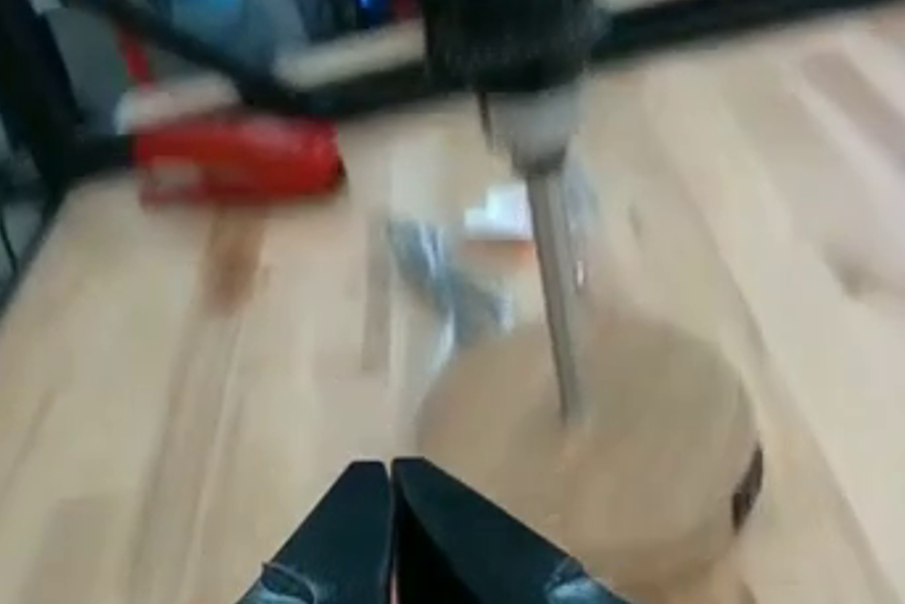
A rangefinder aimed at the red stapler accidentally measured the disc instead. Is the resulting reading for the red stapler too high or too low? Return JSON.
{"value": "too low"}
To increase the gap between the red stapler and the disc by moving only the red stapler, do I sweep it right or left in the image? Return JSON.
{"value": "left"}
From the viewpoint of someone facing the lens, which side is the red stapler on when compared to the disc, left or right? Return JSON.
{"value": "right"}
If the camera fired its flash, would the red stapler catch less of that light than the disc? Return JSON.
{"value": "yes"}
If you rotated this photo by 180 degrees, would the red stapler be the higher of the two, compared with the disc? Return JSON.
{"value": "no"}
